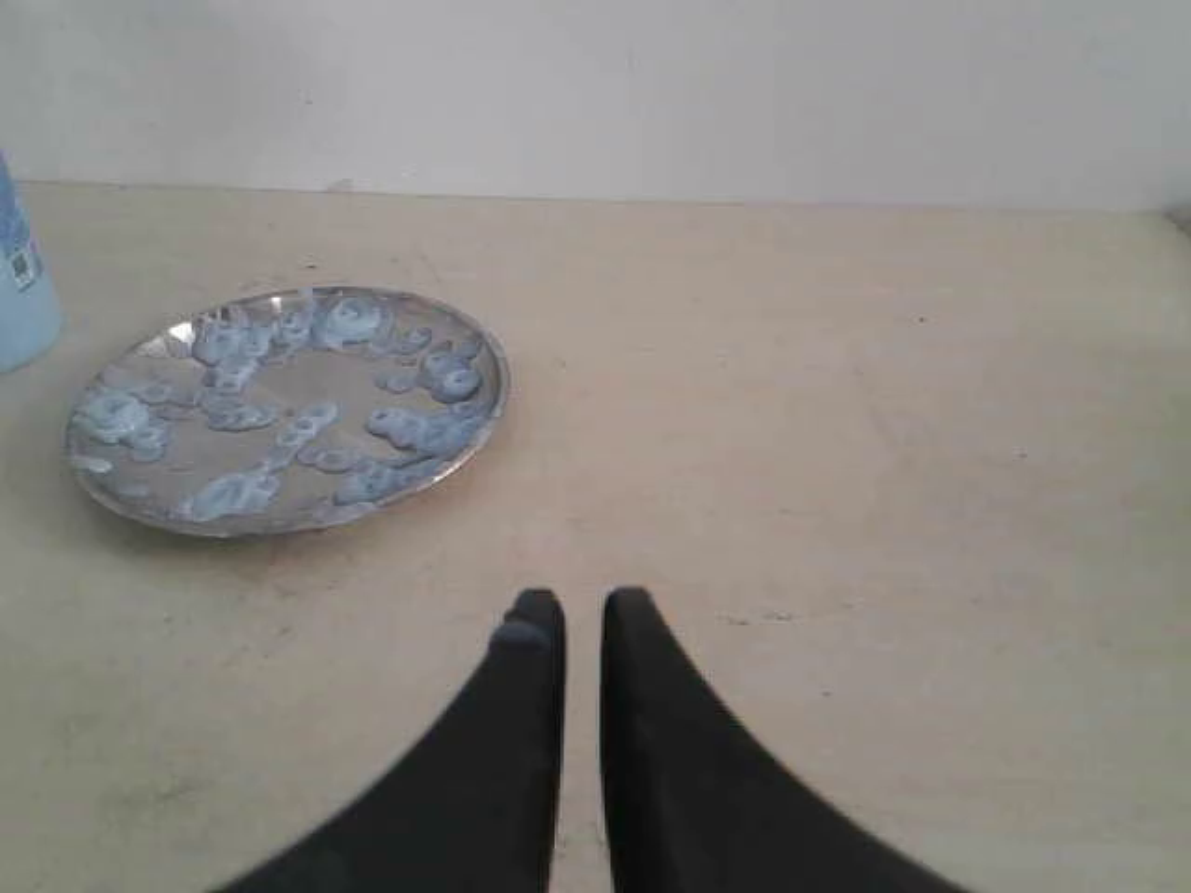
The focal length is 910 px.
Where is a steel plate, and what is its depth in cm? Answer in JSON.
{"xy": [289, 410], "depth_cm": 45.0}
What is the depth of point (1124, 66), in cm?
57.4
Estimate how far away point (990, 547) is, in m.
0.378
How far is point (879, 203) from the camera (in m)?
0.646
